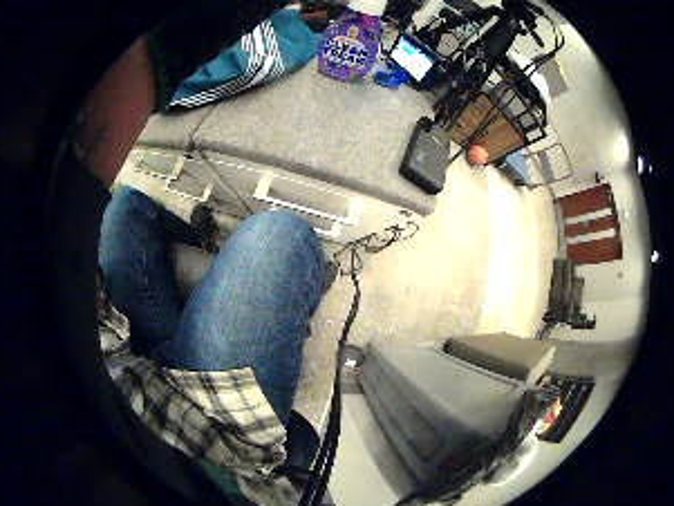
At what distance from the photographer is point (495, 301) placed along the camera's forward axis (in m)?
0.96

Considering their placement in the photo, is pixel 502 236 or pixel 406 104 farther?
pixel 502 236

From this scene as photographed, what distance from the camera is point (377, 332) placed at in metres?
0.82

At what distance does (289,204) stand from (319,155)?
111mm

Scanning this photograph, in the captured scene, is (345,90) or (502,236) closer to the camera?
(345,90)

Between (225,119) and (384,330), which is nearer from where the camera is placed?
(225,119)

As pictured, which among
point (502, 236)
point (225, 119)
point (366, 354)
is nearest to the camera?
point (225, 119)

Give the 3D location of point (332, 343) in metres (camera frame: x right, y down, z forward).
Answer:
(-0.026, 0.426, 0.742)

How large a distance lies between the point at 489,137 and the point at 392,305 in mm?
1551

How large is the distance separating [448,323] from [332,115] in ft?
3.87

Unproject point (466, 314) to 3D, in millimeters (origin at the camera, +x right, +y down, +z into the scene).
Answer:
(865, 436, 914)

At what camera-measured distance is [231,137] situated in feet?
0.56

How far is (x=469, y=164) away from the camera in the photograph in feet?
3.38

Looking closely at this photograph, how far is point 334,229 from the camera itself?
0.45 metres

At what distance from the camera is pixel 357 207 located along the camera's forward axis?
286mm

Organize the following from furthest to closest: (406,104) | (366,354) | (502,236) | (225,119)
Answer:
(502,236), (366,354), (406,104), (225,119)

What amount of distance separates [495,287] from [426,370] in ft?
3.40

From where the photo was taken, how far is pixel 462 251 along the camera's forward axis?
94.3 centimetres

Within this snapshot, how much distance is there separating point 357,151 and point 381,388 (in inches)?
30.00

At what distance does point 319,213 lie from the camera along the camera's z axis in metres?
0.29

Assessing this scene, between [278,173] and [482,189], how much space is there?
1574 mm

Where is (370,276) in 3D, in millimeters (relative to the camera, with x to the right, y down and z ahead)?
(166, 119, 831)

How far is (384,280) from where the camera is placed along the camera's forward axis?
840 millimetres
